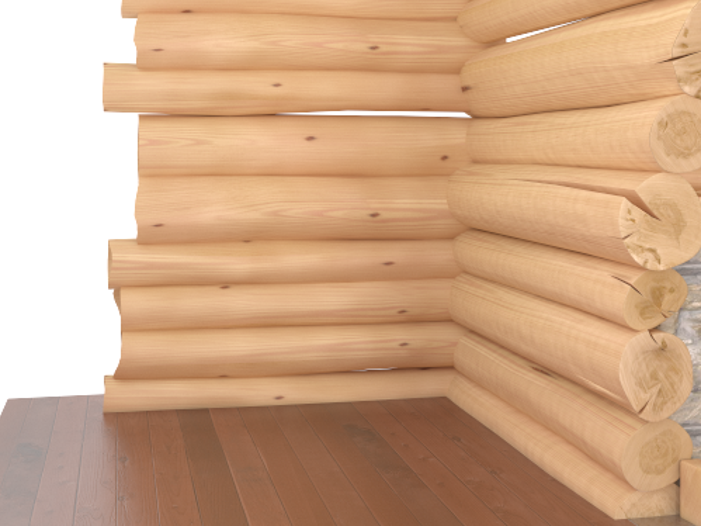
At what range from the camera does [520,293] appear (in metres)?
7.59

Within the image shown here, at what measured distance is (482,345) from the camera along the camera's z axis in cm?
840

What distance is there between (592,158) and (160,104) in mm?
3214

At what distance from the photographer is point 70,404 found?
877cm

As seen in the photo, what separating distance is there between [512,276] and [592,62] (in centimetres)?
168

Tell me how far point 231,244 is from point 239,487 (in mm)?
2364

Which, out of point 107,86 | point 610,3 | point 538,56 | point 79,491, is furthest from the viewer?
point 107,86

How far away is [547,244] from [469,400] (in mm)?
1656

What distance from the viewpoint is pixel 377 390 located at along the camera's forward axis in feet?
28.7

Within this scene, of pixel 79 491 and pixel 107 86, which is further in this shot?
pixel 107 86

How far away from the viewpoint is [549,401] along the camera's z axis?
6883 mm

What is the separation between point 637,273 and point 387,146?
10.3 ft

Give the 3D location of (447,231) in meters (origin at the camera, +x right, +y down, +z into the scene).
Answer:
(0.68, -0.22, 8.73)

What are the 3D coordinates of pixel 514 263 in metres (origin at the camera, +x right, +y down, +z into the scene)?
(0.98, 0.01, 7.39)

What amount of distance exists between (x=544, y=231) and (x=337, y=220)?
6.91 ft

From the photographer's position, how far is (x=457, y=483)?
6.56 metres

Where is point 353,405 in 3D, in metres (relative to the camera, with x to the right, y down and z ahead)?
(0.02, 0.96, 8.57)

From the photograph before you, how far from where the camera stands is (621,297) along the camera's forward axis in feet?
19.0

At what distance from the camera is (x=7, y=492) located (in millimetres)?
6561

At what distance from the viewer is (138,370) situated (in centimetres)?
846

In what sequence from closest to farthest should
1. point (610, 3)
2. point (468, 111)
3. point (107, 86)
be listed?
point (610, 3) → point (107, 86) → point (468, 111)

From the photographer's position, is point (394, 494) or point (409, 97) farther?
point (409, 97)
